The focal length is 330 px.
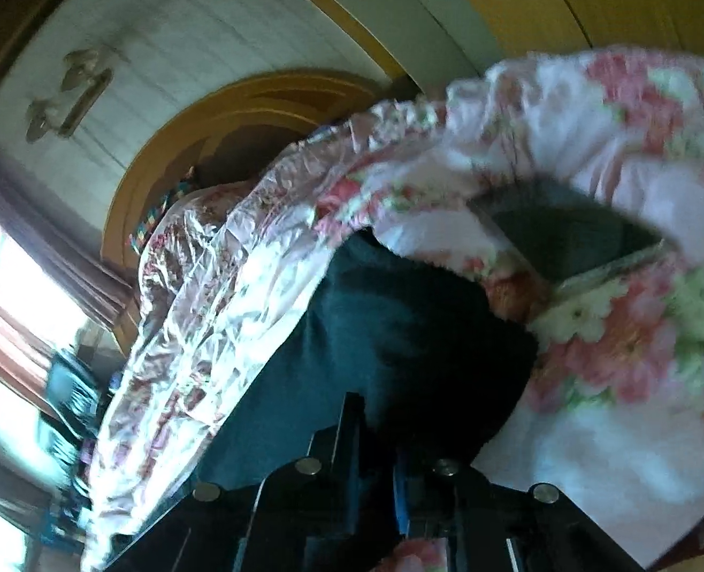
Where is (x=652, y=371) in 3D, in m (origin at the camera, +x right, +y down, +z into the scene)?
(0.111, 0.029, 0.080)

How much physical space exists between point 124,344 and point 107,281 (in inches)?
17.90

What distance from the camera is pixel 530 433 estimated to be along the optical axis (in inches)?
4.24

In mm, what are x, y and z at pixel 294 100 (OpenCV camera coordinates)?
(-340, -1064, 1658)

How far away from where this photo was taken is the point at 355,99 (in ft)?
5.737

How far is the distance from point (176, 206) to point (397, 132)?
4.236 feet

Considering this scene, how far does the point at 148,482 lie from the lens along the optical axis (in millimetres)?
432

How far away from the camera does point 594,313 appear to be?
110 millimetres

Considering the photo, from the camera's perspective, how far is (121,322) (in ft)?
5.599

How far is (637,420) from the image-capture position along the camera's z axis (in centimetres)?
7.8

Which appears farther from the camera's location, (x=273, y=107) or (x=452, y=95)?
(x=273, y=107)

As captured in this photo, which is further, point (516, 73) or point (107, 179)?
point (107, 179)

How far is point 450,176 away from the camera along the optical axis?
0.271 m

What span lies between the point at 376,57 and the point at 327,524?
219.2 cm

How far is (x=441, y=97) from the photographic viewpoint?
543 millimetres

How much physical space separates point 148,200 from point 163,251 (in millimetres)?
483

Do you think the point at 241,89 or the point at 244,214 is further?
the point at 241,89

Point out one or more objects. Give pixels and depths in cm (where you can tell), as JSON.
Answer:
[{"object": "black cloth", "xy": [403, 337]}, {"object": "floral cover", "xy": [643, 316], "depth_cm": 9.3}, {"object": "dark phone", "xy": [563, 230], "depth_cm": 15.7}]
